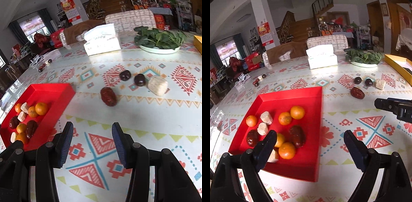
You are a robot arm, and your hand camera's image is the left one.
(1) Across, is the date located at column 108, row 96 bigger than 0.6in?
Solution: Yes
(2) Camera-to-table located at column 162, row 116 range (inches)?
Solution: The depth is 5.9in.
